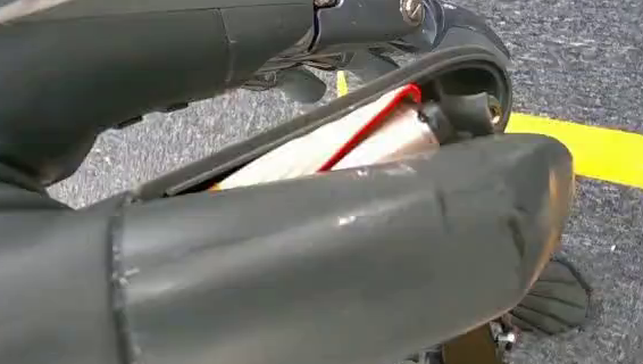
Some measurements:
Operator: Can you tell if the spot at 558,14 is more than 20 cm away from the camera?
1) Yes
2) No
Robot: 1
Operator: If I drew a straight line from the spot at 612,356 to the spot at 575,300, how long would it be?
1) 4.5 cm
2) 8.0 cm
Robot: 2
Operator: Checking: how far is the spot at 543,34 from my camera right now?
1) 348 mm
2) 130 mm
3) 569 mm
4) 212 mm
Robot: 3
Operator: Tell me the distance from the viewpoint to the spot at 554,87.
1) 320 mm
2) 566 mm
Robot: 2
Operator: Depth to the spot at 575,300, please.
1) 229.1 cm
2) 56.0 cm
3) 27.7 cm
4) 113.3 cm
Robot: 2
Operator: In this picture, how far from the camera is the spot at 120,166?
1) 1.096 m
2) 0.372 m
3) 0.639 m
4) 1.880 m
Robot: 1
